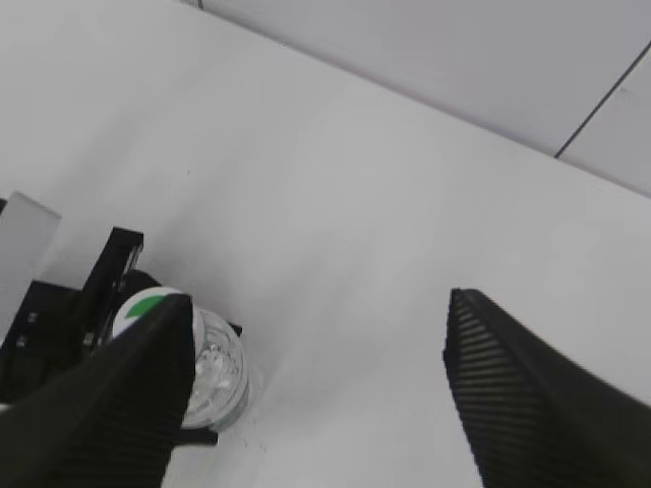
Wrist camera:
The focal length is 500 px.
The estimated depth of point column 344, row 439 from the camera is 0.337m.
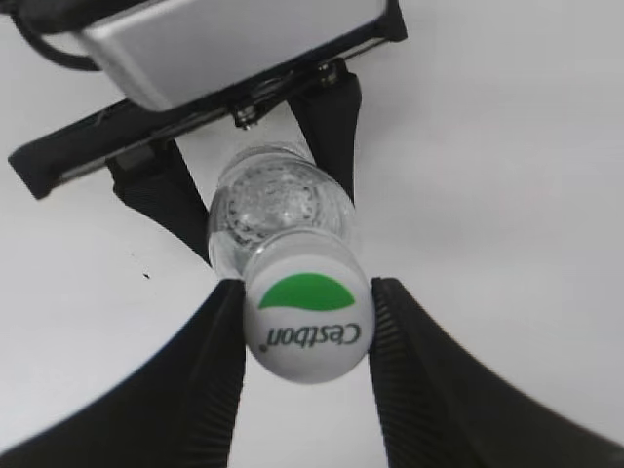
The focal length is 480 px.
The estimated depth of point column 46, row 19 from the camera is 0.097m.
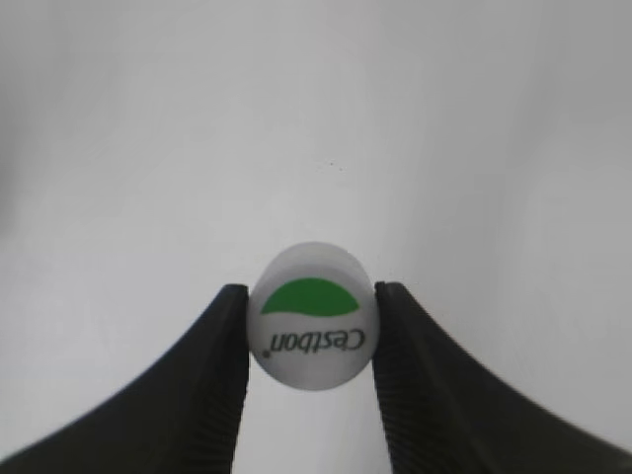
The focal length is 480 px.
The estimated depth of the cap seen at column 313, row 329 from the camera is 0.107m.
